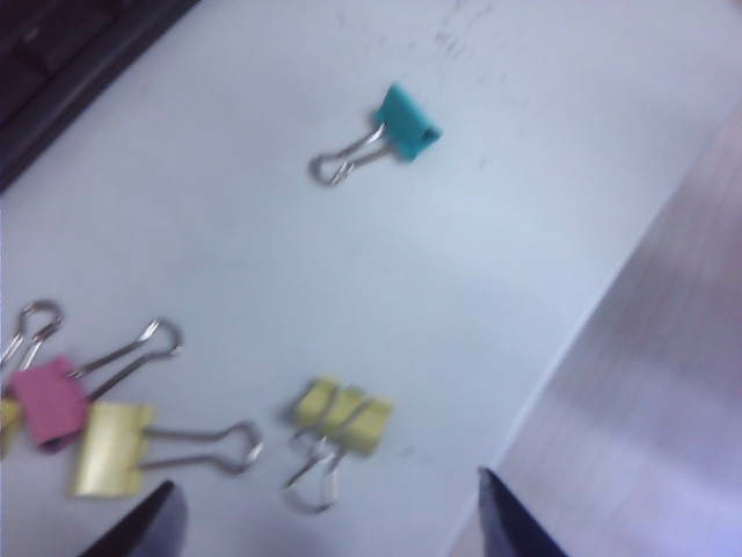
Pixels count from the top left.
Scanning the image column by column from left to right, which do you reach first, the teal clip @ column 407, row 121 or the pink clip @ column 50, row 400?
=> the pink clip
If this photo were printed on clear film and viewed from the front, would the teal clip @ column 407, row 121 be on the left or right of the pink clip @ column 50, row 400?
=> right
